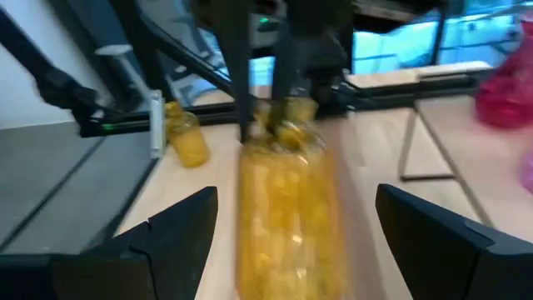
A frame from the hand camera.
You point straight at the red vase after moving 21 centimetres right and 1 centimetre up.
